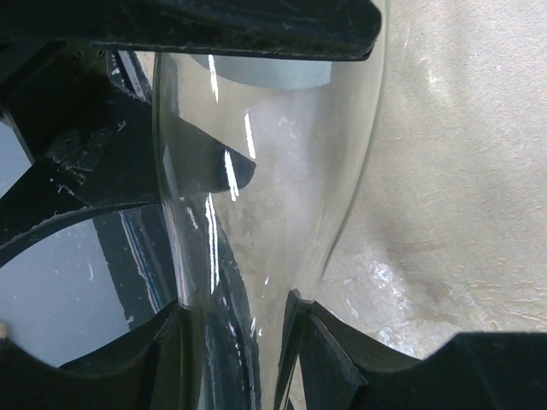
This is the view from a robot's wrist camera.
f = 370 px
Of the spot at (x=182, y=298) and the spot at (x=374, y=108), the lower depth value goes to the spot at (x=182, y=298).
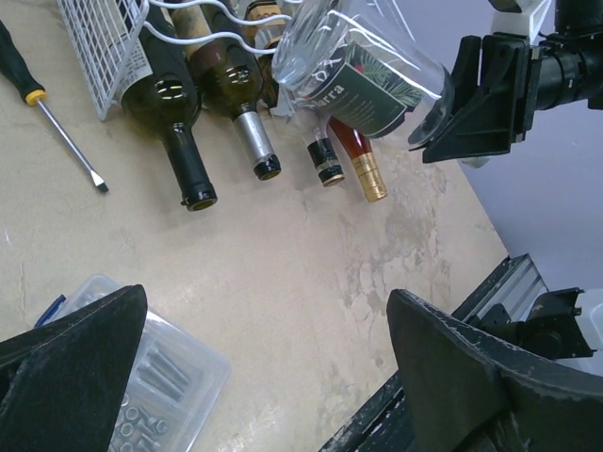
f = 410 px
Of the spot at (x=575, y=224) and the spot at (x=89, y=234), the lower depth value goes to the spot at (x=89, y=234).
